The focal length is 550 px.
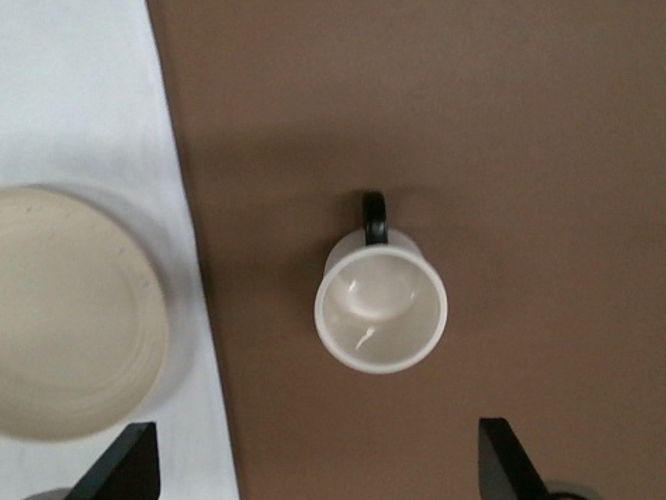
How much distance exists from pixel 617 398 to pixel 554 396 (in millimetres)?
59

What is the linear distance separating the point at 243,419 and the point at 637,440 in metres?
0.370

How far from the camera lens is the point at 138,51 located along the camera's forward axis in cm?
42.6

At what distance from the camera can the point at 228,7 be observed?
417mm

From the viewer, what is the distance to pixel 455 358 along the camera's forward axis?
1.606 feet

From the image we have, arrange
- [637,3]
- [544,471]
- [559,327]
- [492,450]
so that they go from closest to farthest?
[492,450] < [637,3] < [559,327] < [544,471]

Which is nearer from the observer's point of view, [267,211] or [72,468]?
[267,211]

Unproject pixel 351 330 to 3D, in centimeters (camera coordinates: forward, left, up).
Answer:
(46.3, -1.6, -6.8)

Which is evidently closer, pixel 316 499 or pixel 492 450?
pixel 492 450

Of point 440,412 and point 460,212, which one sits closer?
point 460,212

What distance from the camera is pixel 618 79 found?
420mm

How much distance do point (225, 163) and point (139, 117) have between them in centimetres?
7.7

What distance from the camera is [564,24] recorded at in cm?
41.0

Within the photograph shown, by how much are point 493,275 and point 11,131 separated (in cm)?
41.8

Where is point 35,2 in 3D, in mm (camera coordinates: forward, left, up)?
(419, 230, 192)

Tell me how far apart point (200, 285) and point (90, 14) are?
232 mm

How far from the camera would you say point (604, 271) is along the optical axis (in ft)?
1.518

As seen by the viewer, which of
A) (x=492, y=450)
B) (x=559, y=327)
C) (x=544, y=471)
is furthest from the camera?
(x=544, y=471)

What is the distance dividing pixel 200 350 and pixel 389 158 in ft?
0.776

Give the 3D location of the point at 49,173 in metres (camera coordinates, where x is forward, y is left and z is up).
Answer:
(0.453, 0.233, 0.063)

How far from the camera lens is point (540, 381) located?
49.2 centimetres

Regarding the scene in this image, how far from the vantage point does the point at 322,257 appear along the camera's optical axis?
470 mm

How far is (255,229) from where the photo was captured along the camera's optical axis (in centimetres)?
46.4
